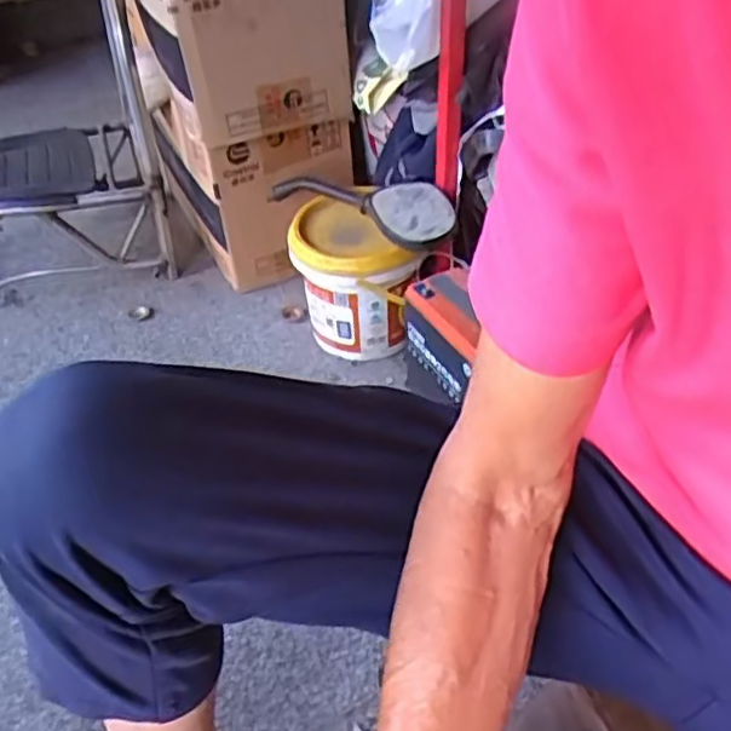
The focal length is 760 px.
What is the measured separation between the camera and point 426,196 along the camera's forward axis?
2.885 ft

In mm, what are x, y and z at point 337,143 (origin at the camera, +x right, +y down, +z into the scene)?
(-38, -297, 1011)

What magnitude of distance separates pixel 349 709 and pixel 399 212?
53.1cm

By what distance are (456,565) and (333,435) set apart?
8.1 cm

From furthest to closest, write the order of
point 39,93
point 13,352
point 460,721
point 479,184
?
point 39,93, point 13,352, point 479,184, point 460,721

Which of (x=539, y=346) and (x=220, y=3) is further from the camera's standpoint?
(x=220, y=3)

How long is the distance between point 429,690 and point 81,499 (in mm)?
164

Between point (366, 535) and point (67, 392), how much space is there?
148 mm

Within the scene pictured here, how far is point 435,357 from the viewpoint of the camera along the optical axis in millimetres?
813

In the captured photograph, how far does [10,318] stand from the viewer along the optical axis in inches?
42.62

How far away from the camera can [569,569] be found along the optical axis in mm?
390

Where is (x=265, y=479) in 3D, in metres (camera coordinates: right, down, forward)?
(-0.044, 0.050, 0.331)

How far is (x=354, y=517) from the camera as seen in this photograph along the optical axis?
353mm

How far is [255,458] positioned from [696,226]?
19.6cm

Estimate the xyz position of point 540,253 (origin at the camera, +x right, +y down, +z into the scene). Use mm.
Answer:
(62, -40, 270)

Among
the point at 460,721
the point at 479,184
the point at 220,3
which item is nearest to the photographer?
the point at 460,721

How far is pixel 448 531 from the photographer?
13.47 inches

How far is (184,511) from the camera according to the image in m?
0.31

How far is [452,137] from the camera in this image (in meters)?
0.88

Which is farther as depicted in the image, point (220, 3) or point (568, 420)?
point (220, 3)

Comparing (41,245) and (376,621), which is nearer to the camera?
(376,621)

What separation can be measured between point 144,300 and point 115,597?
31.99 inches

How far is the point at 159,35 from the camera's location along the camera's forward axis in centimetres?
76.3
